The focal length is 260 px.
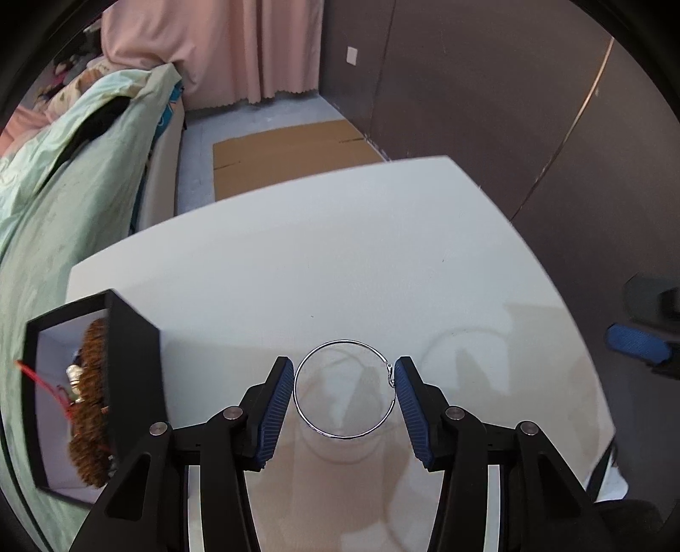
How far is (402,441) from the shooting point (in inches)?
5.16

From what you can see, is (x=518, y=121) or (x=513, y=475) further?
(x=518, y=121)

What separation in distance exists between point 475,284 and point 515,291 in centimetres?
4.1

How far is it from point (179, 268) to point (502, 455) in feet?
0.713

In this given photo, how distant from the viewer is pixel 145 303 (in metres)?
0.155

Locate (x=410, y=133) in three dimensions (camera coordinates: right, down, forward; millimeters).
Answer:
(240, -564, 767)

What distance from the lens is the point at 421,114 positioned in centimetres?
67.6

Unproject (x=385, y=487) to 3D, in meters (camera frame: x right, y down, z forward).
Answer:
(0.025, 0.109, 0.118)

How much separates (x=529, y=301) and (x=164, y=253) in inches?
11.96

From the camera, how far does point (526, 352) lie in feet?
0.521

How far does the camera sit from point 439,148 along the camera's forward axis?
677 mm

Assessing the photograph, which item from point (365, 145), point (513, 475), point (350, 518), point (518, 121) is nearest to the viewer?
point (513, 475)

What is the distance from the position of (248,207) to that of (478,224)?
0.672 ft

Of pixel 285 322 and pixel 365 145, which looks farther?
pixel 365 145

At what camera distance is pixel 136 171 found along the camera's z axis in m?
0.370

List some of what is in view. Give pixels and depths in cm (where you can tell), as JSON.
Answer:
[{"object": "white table", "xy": [340, 254], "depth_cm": 18.6}, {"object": "thin silver wire hoop", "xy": [344, 435]}]

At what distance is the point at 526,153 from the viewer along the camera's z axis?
0.418 m

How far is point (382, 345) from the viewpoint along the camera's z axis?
0.158 meters
